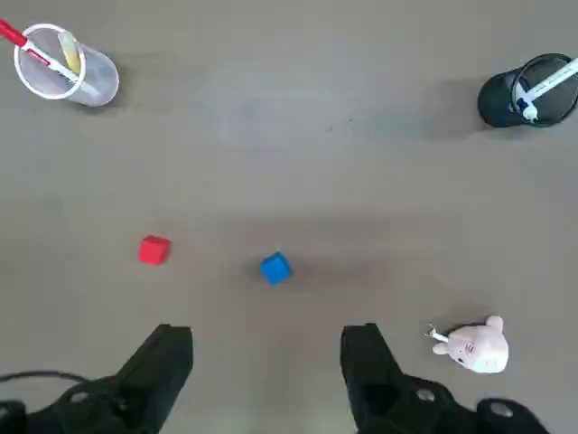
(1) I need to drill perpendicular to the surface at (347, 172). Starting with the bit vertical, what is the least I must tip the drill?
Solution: about 0°
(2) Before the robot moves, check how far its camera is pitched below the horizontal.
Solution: about 80°
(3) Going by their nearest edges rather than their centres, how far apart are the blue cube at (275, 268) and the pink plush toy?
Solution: about 27.2 centimetres
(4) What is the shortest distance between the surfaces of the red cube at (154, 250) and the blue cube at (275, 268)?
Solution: about 15.5 centimetres
